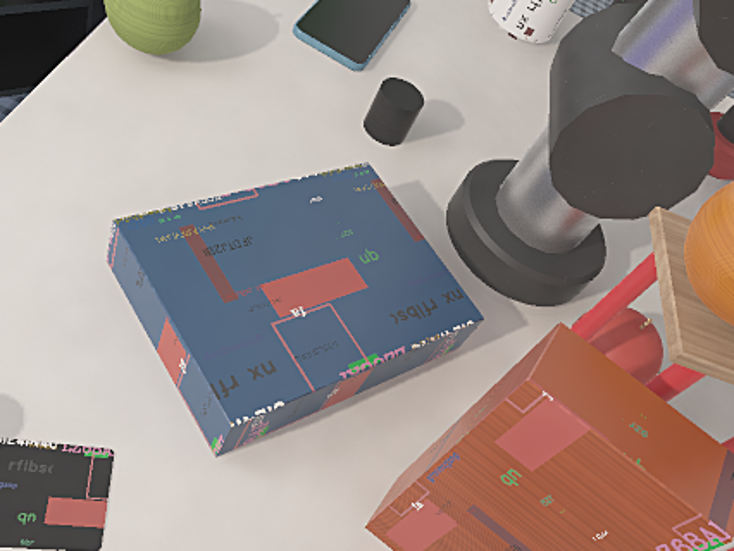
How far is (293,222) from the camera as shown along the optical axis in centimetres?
46.7

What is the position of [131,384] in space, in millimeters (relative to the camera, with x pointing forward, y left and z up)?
(404, 130, -61)

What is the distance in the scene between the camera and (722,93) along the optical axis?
44.7 centimetres

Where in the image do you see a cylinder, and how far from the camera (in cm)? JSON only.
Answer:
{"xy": [393, 111], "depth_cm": 58.8}

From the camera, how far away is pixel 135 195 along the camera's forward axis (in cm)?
48.5

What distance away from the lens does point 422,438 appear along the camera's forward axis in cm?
45.5

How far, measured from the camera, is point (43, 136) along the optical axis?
0.49m

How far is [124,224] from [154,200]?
7.3 centimetres

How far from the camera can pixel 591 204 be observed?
0.49 m

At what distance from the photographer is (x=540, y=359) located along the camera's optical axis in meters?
0.29

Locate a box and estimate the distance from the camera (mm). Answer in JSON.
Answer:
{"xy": [286, 298], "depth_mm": 429}

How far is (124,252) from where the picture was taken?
0.42 m

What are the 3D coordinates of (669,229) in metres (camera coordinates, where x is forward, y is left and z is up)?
(0.362, -0.145, 0.021)
